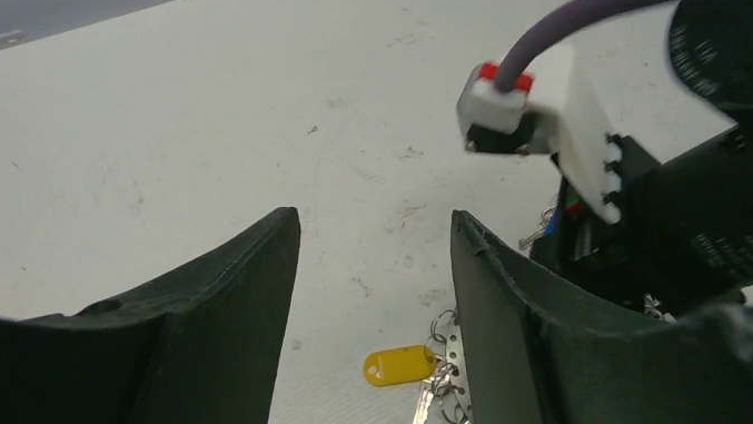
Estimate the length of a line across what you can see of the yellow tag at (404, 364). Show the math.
Real size ≈ 4.9 cm
Opposite edges: (363, 371), (435, 360)
Size in pixels = √((435 − 363)² + (371 − 360)²) = 73 px
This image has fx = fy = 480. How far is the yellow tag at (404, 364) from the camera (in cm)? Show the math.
Depth = focal length × real size ÷ size in pixels = 480 × 4.9 ÷ 73 = 32.2 cm
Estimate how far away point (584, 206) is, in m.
0.199
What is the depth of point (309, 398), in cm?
31.0
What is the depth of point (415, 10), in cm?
56.7
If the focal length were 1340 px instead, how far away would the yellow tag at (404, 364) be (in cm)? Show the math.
Depth = focal length × real size ÷ size in pixels = 1340 × 4.9 ÷ 73 = 89.9 cm
